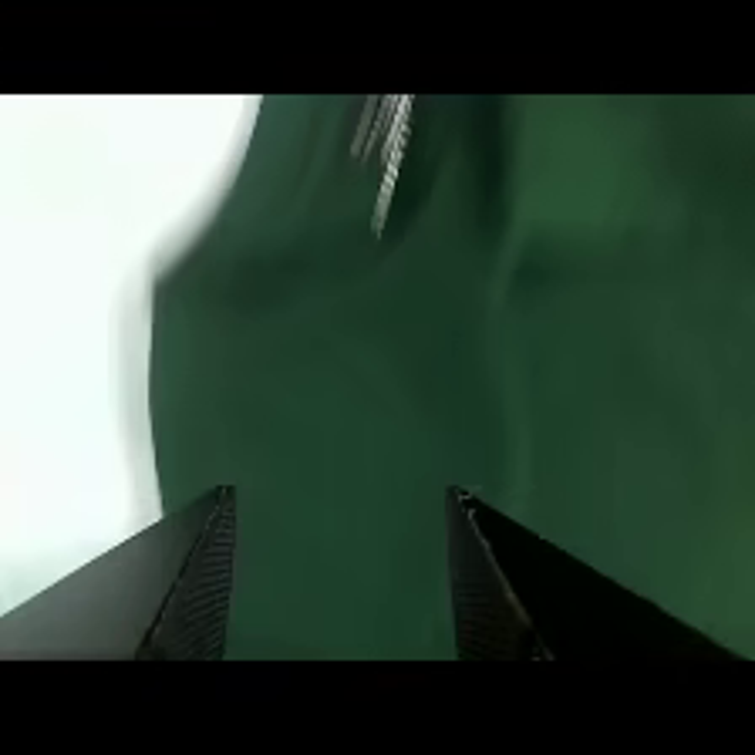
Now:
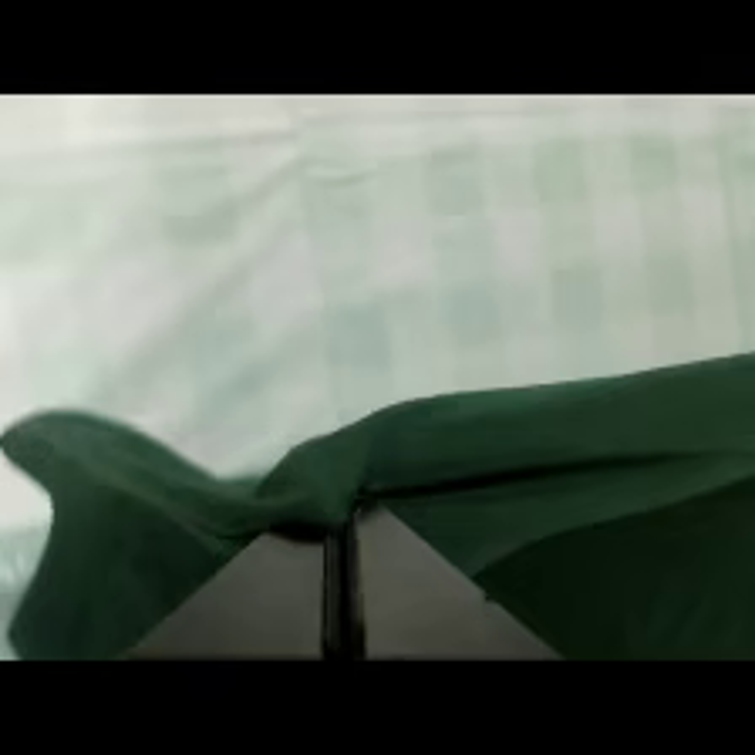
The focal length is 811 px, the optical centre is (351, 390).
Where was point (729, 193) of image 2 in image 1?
out of view
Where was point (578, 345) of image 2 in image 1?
out of view
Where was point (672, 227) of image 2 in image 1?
out of view
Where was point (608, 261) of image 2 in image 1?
out of view
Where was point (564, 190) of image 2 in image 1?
out of view
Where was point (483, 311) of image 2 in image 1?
out of view
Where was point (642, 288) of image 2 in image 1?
out of view
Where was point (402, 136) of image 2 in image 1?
out of view
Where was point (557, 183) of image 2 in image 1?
out of view
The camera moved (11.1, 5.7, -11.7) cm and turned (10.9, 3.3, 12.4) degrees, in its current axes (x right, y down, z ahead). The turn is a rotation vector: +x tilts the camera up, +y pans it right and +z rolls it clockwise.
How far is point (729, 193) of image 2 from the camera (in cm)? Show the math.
Match in image 1: out of view, so can't triangulate
Depth by eye ≈ 56.1 cm
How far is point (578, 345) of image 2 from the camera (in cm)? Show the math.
Match in image 1: out of view, so can't triangulate
Depth by eye ≈ 51.1 cm
